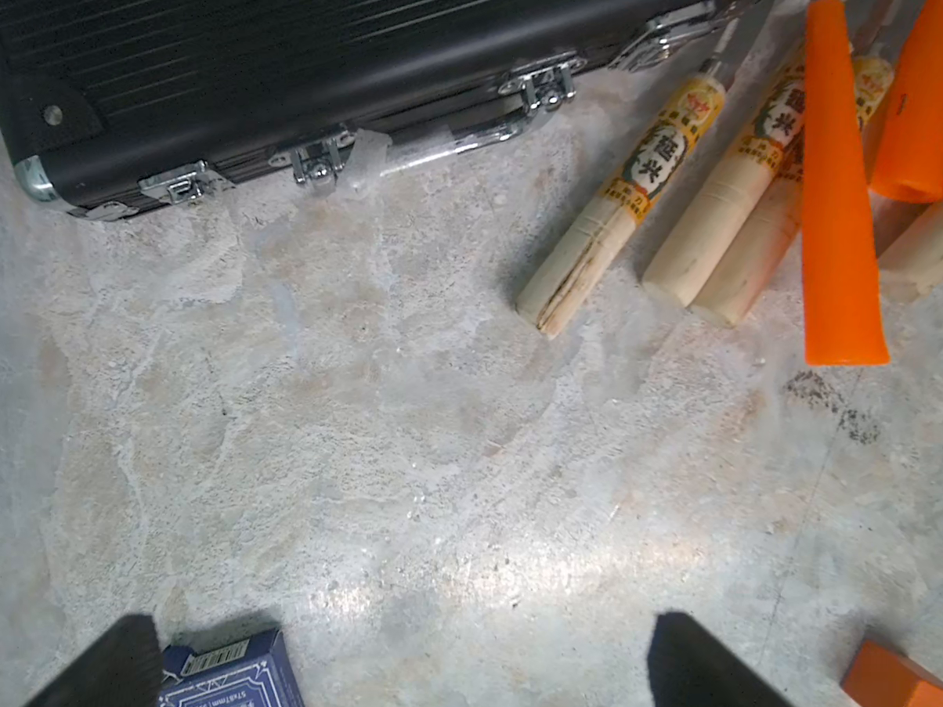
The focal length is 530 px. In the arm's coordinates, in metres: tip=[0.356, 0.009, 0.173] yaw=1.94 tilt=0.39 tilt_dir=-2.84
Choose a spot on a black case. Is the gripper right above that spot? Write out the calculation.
Black case: at (211, 12)
Spot straight below the gripper: (393, 415)
Error right in the picture ≈ -0.062 m
Error up in the picture ≈ 0.146 m
Picture right, in the arm's axes = (cos(yaw), sin(yaw)) = (cos(1.94), sin(1.94)) = (-0.361, 0.933)
Picture up, in the arm's axes = (-sin(yaw), cos(yaw)) = (-0.933, -0.361)
Move = error right · picture right + error up · picture up = -0.062 · (-0.361, 0.933) + 0.146 · (-0.933, -0.361) = (-0.114, -0.111) m
New position = tip + move = (0.356, 0.009) + (-0.114, -0.111) = (0.242, -0.102) m
Length of the move = √((-0.114)² + (-0.111)²) = 0.159 m
Lined up (within 0.02 m)? 0.159 ≥ 0.02, so no
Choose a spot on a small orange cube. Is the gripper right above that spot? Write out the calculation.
Small orange cube: at (905, 697)
Spot straight below the gripper: (393, 415)
Error right in the picture ≈ 0.245 m
Error up in the picture ≈ -0.125 m
Picture right, in the arm's axes = (cos(yaw), sin(yaw)) = (cos(1.94), sin(1.94)) = (-0.361, 0.933)
Picture up, in the arm's axes = (-sin(yaw), cos(yaw)) = (-0.933, -0.361)
Move = error right · picture right + error up · picture up = 0.245 · (-0.361, 0.933) + (-0.125) · (-0.933, -0.361) = (0.028, 0.274) m
New position = tip + move = (0.356, 0.009) + (0.028, 0.274) = (0.384, 0.283) m
Length of the move = √(0.028² + 0.274²) = 0.275 m
Lined up (within 0.02 m)? 0.275 ≥ 0.02, so no
